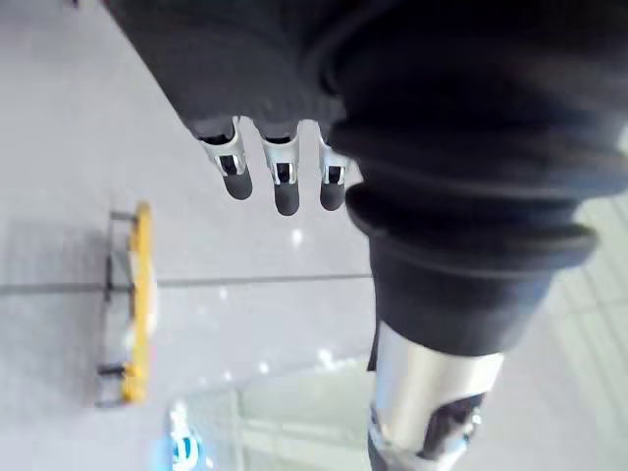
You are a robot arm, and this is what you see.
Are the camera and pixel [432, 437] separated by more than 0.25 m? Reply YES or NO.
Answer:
NO.
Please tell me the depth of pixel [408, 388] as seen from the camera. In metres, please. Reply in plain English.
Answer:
The distance from the camera to pixel [408, 388] is 0.147 m.
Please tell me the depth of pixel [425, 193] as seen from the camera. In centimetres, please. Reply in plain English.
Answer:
Pixel [425, 193] sits 9.0 cm from the camera.
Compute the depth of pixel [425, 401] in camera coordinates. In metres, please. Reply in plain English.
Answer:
Pixel [425, 401] appears at a camera distance of 0.146 m.
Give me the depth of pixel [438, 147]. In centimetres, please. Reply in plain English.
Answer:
Looking through the camera, pixel [438, 147] is about 7.6 cm away.
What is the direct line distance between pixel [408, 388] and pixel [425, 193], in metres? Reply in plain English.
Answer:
From pixel [408, 388] to pixel [425, 193] it is 0.104 m.
